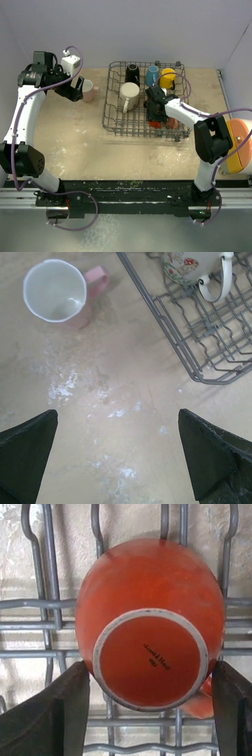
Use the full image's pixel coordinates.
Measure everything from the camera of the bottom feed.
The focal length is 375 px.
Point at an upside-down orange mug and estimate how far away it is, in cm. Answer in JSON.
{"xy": [149, 620], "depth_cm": 12.2}
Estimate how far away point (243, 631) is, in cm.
18.8
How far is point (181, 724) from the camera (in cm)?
20.8
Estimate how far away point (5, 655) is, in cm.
19.0
